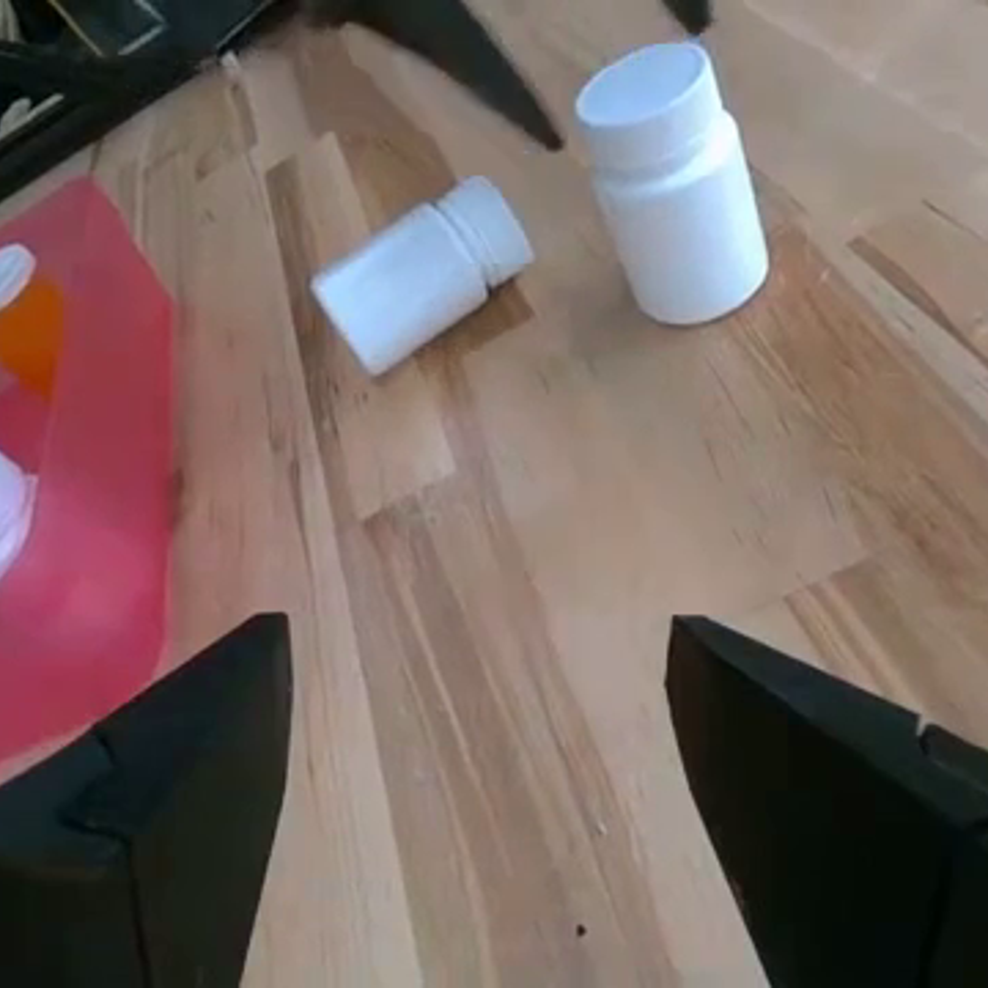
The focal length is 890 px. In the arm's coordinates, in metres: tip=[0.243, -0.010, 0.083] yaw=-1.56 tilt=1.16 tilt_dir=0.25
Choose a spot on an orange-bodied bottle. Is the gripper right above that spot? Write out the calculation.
Orange-bodied bottle: at (4, 303)
Going straight down, the gripper lands at: (702, 893)
Gap right in the picture ~ -0.216 m
Gap up in the picture ~ 0.244 m
Picture right, in the arm's axes = (cos(yaw), sin(yaw)) = (cos(-1.56), sin(-1.56)) = (0.011, -1.000)
Picture up, in the arm's axes = (-sin(yaw), cos(yaw)) = (1.000, 0.011)
Move = gap right * picture right + gap up * picture up = -0.216 * (0.011, -1.000) + 0.244 * (1.000, 0.011) = (0.242, 0.219) m
Target = tip + move = (0.243, -0.010) + (0.242, 0.219) = (0.485, 0.209) m
Length of the move = sqrt(0.242**2 + 0.219**2) = 0.326 m
Lined up (within 0.02 m)? 0.326 >= 0.02, so no
